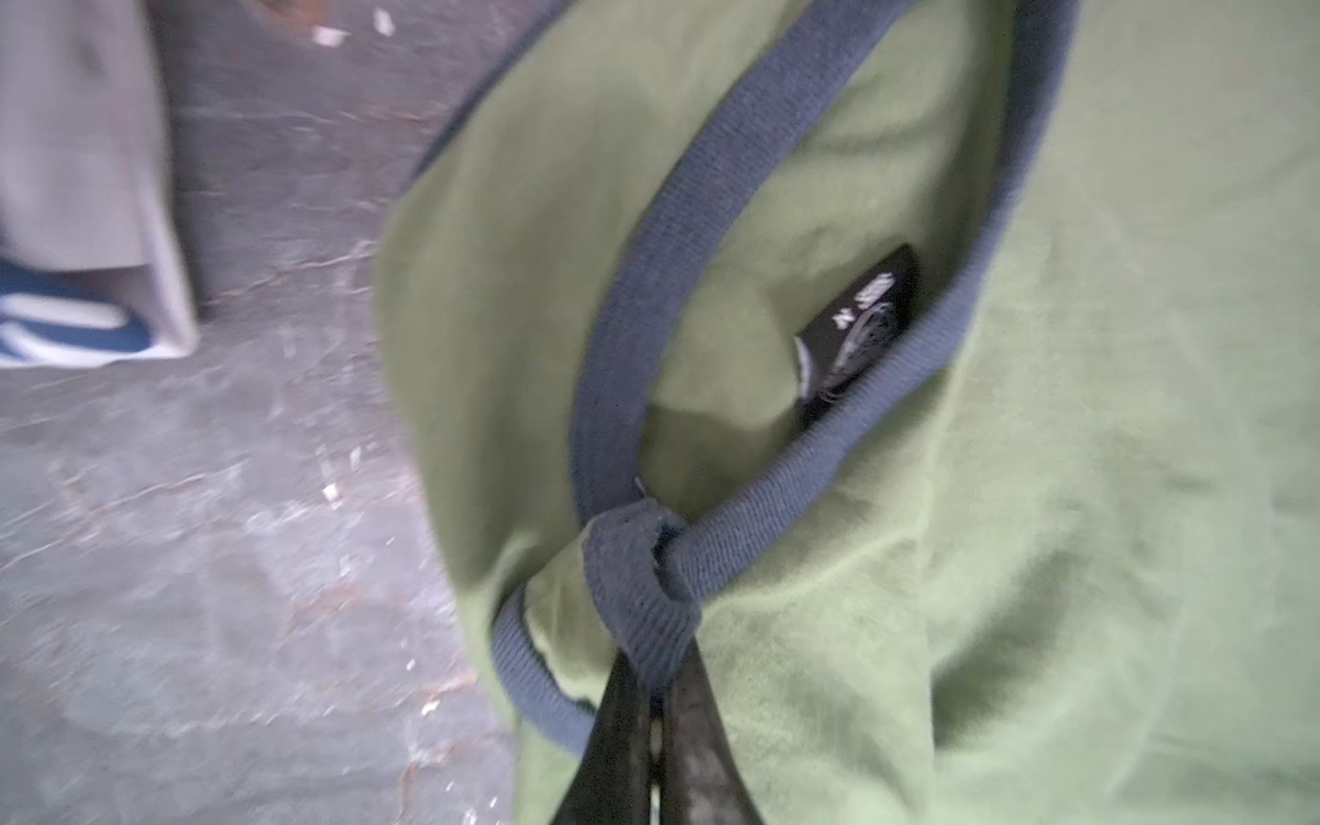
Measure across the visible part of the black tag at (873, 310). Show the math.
True size ~ 4.1 cm
Endpoints: (799, 385), (918, 266)
Size in the image = sqrt((918 - 799)**2 + (385 - 266)**2) = 168 px
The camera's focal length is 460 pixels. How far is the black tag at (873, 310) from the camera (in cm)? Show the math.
Depth = focal length * true size / size in the image = 460 * 4.1 / 168 = 11.2 cm
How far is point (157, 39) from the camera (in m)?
0.116
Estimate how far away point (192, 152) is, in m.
0.120
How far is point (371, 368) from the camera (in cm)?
12.9
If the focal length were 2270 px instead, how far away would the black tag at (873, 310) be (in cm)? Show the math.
Depth = focal length * true size / size in the image = 2270 * 4.1 / 168 = 55.4 cm
